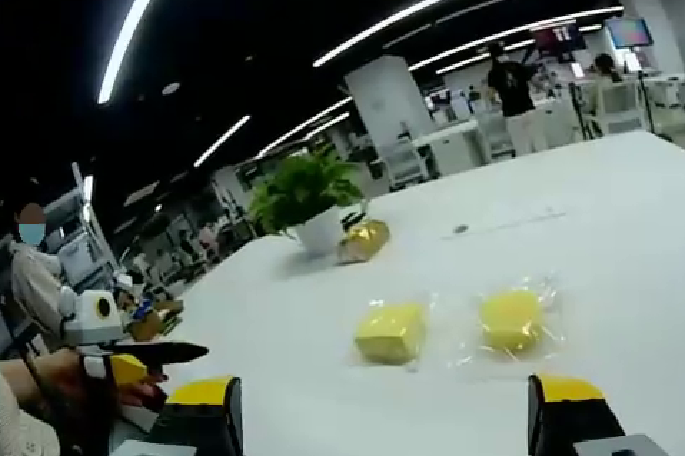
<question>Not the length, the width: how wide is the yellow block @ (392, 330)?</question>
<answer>9.8 cm</answer>
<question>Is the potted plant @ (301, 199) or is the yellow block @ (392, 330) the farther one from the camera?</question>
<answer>the potted plant</answer>
